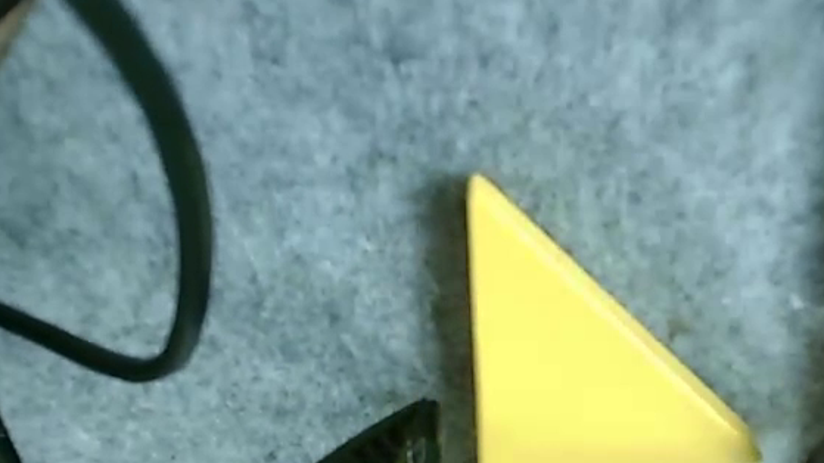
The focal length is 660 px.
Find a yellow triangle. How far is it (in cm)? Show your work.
Pixel: (605, 441)
Edges: (478, 403), (712, 393)
Size in pixels = √((712 - 478)² + (403 - 393)²) = 234 px
Real size ≈ 3.9 cm
Depth = focal length × real size / size in pixels = 660 × 3.9 / 234 = 11.0 cm
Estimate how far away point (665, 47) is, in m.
0.091
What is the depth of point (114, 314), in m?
0.118
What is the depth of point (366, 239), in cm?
10.8
